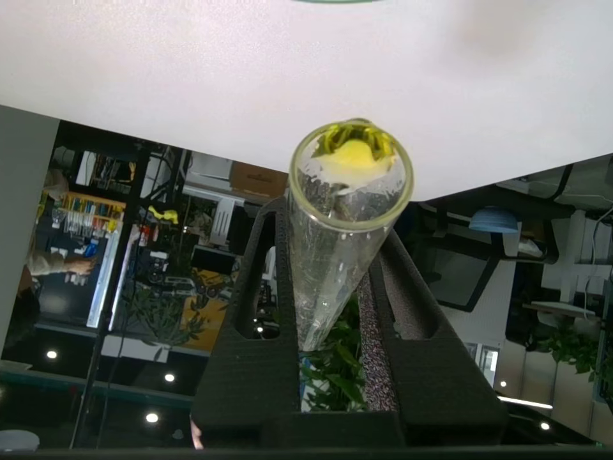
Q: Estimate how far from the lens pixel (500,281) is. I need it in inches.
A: around 124.4 in
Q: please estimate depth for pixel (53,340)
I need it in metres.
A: around 4.511 m
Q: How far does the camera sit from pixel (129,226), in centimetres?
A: around 140.3 cm
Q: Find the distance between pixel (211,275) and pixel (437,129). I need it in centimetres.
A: around 268.7 cm
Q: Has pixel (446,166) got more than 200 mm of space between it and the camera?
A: yes
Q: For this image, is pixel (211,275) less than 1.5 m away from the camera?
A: no
